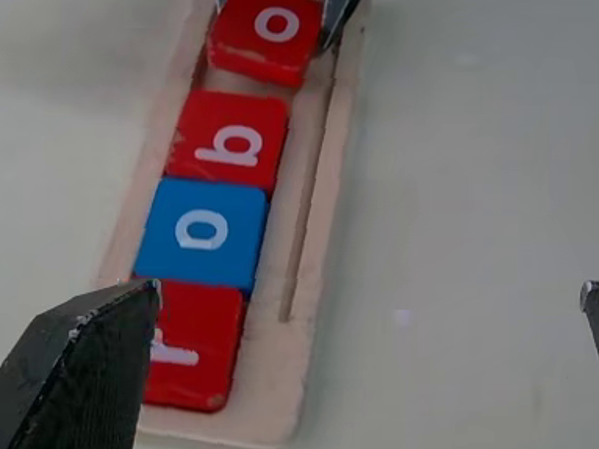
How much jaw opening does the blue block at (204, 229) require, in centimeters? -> 3.2 centimeters.
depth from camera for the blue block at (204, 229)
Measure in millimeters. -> 170 millimeters.
